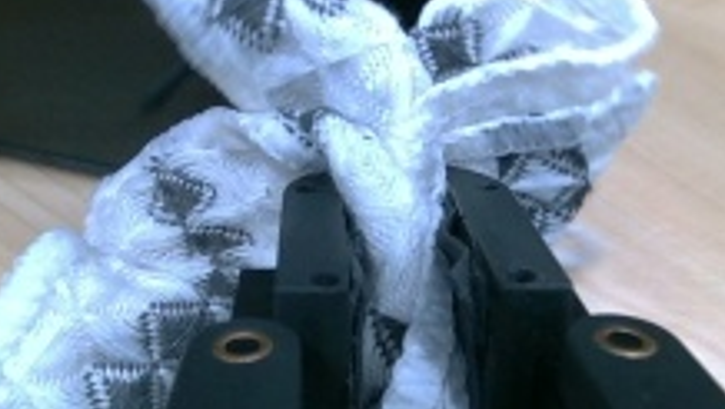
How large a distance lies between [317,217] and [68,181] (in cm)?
8.7

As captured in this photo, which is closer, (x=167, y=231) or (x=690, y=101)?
(x=167, y=231)

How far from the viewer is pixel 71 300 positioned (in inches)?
3.69

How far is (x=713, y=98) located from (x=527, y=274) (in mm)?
134

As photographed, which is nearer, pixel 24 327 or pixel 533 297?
pixel 533 297

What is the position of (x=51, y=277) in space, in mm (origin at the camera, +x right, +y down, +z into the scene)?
(-43, 10, 97)

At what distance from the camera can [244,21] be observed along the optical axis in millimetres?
82

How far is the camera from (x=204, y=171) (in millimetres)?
95

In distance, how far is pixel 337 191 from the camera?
9.0 cm

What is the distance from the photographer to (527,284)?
75 mm

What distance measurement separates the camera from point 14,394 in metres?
0.09

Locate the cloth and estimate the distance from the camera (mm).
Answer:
[360,161], 87 mm

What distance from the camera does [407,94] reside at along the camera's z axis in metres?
0.09

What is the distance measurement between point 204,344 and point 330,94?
0.04 metres

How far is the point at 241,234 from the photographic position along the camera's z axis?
9.6 cm

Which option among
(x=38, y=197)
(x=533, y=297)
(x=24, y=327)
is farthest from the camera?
(x=38, y=197)

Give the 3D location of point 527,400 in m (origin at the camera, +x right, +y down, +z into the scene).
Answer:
(0.017, 0.021, 0.078)
